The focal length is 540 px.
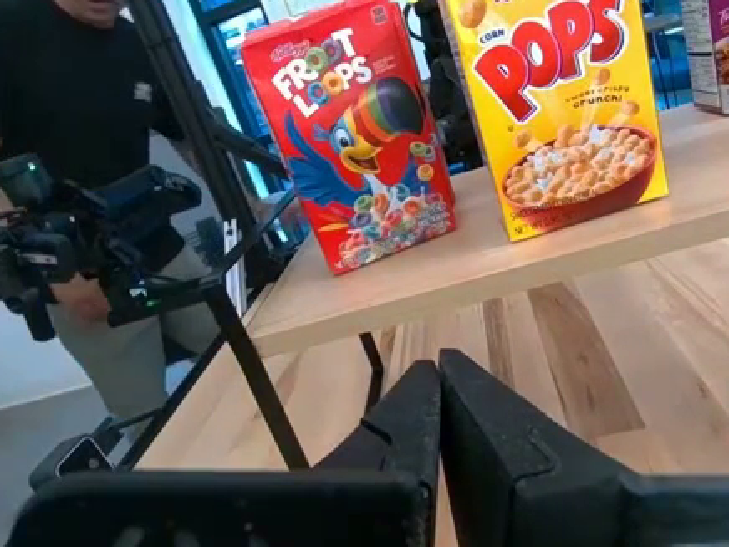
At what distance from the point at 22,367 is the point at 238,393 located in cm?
312.4

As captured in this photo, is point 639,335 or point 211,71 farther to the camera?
point 211,71

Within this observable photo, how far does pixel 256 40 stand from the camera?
0.25m

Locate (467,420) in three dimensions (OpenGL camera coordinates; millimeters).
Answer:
(15, -21, -77)

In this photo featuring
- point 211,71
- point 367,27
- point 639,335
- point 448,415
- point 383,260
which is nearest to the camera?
point 448,415

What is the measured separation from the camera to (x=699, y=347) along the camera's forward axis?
365mm

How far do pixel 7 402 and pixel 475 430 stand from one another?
3816 millimetres

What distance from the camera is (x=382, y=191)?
0.28 m

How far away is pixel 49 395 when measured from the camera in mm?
3176

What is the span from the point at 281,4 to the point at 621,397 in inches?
136.68

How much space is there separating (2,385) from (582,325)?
356.6 cm

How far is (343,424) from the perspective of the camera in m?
0.43

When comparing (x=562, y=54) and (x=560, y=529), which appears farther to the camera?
(x=562, y=54)

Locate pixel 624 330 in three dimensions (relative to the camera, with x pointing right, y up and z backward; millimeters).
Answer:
(203, -44, -414)

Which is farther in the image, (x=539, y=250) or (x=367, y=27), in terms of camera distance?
(x=367, y=27)

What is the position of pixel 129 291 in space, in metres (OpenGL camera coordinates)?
(-0.380, -0.030, -0.892)

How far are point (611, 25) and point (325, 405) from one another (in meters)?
0.35

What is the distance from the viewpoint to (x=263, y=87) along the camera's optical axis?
25.6cm

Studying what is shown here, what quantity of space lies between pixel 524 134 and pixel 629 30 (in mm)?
55

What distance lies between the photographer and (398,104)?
0.27 m

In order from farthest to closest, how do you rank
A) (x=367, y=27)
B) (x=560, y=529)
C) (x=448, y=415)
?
(x=367, y=27), (x=448, y=415), (x=560, y=529)

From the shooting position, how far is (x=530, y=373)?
1.329 ft

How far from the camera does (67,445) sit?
43.5 cm
